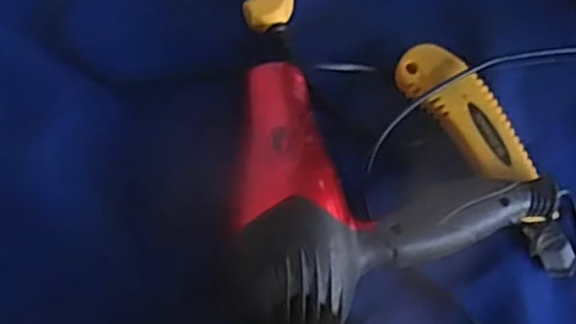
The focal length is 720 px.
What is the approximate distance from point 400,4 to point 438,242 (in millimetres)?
171

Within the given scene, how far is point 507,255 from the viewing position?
0.42 metres

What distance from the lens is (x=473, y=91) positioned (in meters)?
0.43

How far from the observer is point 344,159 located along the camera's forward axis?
1.404ft

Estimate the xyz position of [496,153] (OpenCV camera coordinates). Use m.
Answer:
(0.119, -0.006, 0.424)

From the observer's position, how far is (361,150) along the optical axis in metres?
0.43

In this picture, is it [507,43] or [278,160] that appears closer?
[278,160]

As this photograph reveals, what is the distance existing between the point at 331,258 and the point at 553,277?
0.15m

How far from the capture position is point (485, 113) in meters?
0.43

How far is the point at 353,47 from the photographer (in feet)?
1.48

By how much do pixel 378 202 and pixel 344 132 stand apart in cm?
4.8

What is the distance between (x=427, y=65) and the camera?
43.4 cm

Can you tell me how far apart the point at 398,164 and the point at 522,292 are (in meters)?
0.10

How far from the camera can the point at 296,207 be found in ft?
1.14

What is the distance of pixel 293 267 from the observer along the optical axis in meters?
0.34

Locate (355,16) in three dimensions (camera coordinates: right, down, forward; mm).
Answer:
(42, -93, 461)

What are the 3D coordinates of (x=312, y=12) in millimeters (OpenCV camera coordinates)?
(15, -94, 451)

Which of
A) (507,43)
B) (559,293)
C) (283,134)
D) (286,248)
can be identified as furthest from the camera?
(507,43)

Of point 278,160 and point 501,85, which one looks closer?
point 278,160

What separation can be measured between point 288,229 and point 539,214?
150 mm

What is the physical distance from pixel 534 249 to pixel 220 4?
0.23 m

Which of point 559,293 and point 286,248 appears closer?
point 286,248

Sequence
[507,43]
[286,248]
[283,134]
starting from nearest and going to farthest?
1. [286,248]
2. [283,134]
3. [507,43]
